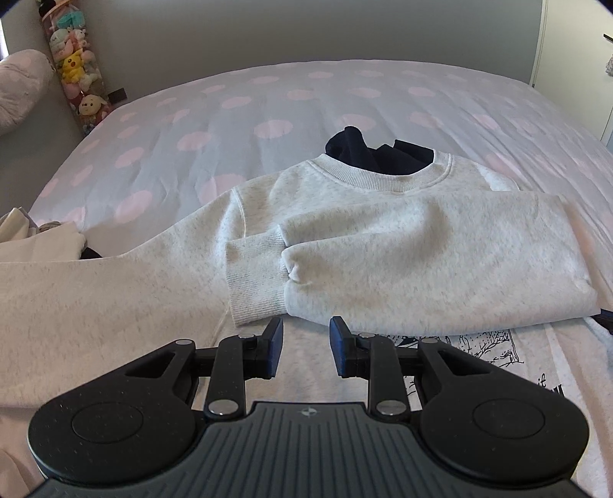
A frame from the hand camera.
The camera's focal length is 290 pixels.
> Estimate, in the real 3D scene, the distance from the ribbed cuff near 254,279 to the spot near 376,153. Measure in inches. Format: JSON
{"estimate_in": 8.6}
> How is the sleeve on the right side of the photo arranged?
It is folded inward across the front of the sweatshirt.
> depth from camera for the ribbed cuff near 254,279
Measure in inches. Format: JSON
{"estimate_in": 9.8}
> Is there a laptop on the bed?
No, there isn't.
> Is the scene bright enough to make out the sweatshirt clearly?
Yes, the scene is evenly lit and the sweatshirt is clearly visible.
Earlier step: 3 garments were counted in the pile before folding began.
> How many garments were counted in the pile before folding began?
3 garments
